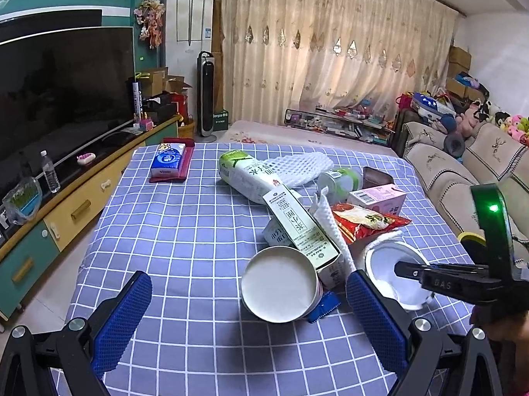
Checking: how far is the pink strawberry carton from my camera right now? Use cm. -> It's 31.3 cm away.
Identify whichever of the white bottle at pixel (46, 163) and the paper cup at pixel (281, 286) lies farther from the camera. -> The white bottle is deeper.
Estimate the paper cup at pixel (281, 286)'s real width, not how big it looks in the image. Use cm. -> I'd put it at 5.3 cm.
